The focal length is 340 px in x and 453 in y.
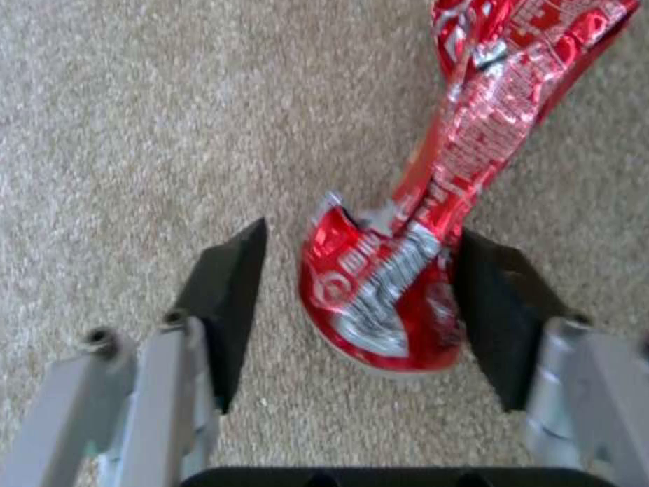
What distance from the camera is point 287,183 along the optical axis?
0.467 feet

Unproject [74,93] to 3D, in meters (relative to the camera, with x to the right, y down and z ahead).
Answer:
(-0.125, -0.056, 0.166)

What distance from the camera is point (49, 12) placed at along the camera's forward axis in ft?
0.55

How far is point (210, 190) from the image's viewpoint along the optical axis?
15.0 cm

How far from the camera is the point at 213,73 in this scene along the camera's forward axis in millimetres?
149

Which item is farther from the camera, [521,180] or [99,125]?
[99,125]

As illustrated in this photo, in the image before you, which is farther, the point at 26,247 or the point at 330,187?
the point at 26,247

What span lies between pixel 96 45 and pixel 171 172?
64 mm

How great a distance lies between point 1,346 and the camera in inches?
7.12

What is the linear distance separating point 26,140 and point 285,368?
0.540 ft

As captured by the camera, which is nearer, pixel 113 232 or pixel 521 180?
pixel 521 180

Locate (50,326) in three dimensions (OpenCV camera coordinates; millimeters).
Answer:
(-143, 32, 173)

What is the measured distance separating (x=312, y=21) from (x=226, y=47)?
3.9cm

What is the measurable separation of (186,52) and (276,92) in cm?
4.6

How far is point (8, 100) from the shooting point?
0.18 meters

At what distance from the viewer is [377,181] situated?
13.7 centimetres

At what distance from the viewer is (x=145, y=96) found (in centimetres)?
15.7

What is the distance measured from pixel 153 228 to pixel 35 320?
8.2 cm

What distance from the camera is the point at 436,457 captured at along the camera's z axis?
0.428 feet

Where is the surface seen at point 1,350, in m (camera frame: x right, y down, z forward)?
(-0.176, 0.044, 0.181)

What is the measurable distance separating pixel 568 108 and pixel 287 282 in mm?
119
